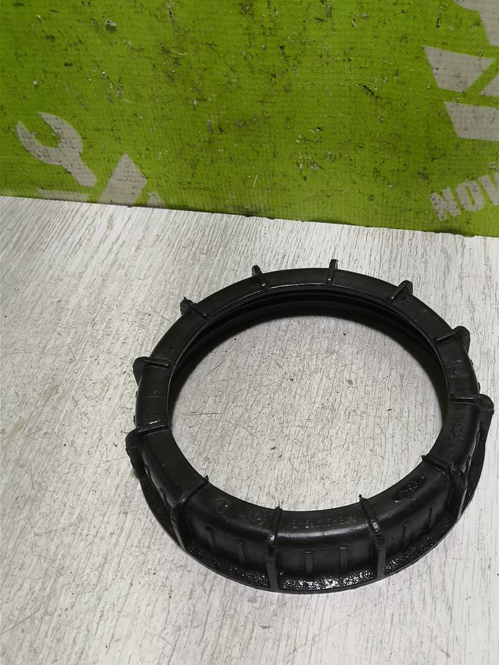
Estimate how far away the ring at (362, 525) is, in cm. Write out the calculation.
Edges: (125, 436), (487, 436)
Actual size ≈ 15.7 cm
Size in the image = 487 − 125 = 362 px
Focal length ≈ 660 px
Depth = focal length × actual size / size in the image = 660 × 15.7 / 362 = 28.6 cm
